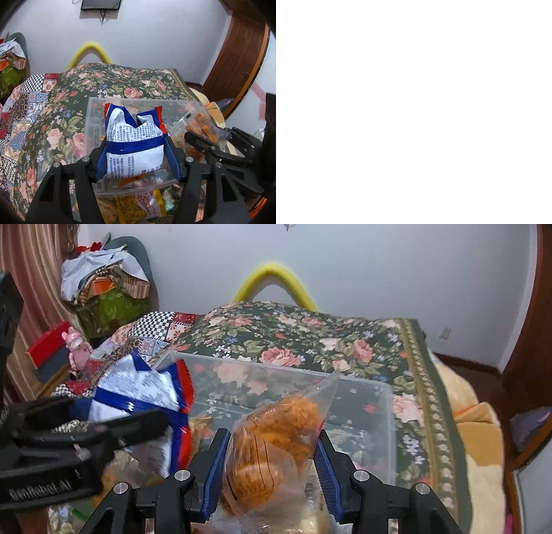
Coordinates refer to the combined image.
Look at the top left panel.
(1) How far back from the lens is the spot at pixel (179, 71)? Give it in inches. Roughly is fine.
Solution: About 64 in from the camera.
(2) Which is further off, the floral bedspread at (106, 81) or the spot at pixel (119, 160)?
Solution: The floral bedspread at (106, 81) lies farther out.
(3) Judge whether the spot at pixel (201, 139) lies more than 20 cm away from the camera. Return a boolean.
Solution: False
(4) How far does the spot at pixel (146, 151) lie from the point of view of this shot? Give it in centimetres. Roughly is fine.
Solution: 10 cm.
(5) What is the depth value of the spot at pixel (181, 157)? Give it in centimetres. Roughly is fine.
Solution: Maybe 8 cm.
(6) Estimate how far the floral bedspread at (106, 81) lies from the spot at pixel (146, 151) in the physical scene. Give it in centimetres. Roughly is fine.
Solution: Roughly 30 cm.
